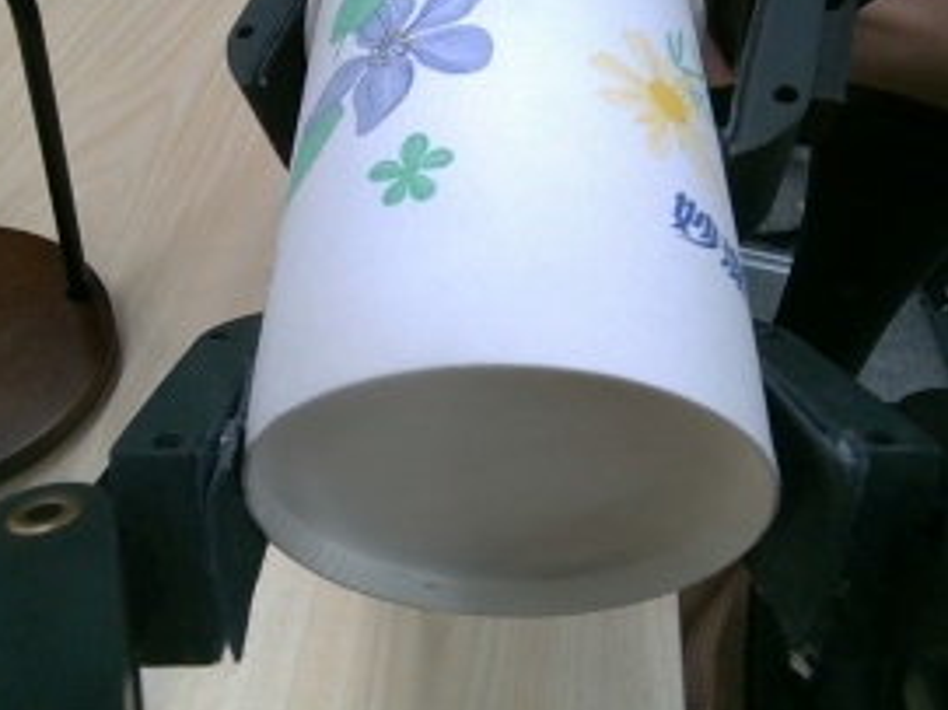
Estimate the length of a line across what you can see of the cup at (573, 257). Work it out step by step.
Real size ≈ 4.6 cm
Opposite edges: (278, 257), (739, 257)
Size in pixels = 739 − 278 = 461 px
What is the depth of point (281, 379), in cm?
6.9
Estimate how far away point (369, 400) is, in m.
0.064
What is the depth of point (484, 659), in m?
0.209
